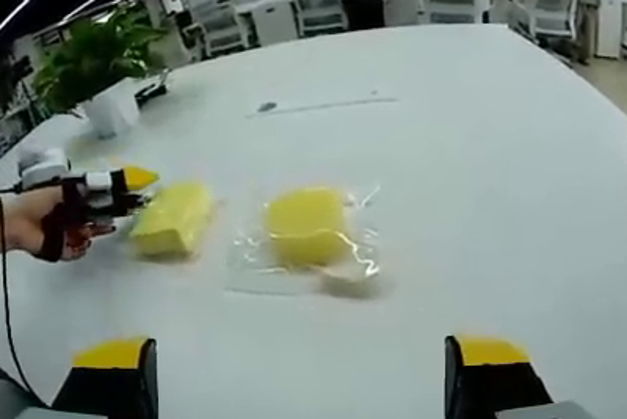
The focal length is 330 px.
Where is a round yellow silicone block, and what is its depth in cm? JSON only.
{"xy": [304, 218], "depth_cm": 30.8}
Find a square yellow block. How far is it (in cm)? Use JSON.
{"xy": [173, 225], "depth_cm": 34.8}
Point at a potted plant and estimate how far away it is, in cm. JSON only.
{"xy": [99, 54], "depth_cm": 64.6}
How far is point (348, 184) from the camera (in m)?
0.394
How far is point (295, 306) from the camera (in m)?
0.279
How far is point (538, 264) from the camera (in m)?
0.239
